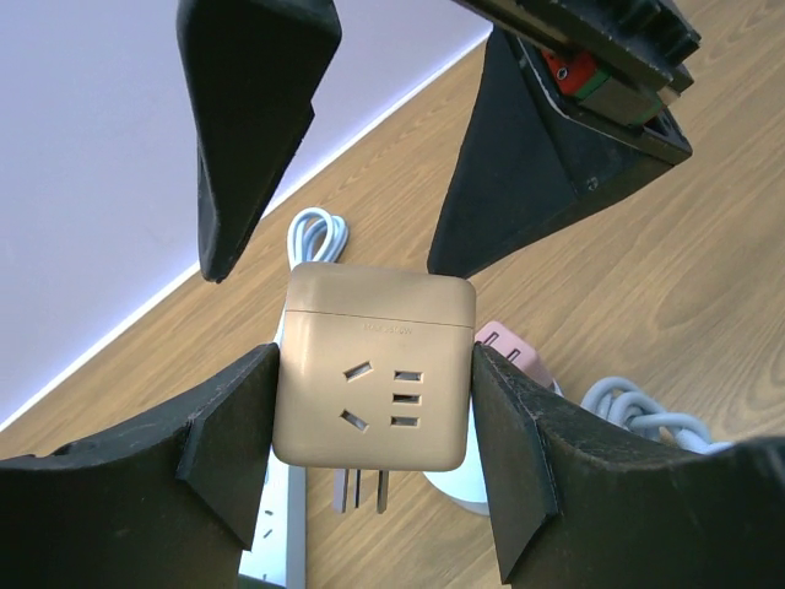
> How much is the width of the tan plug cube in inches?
2
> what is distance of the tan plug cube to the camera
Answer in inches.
5
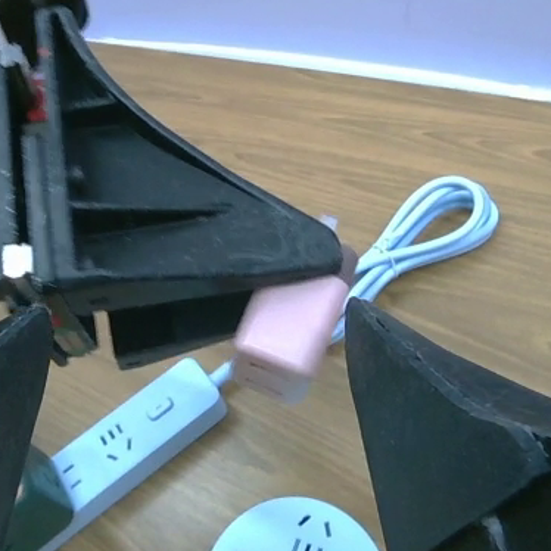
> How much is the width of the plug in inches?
1
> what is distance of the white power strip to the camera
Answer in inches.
15
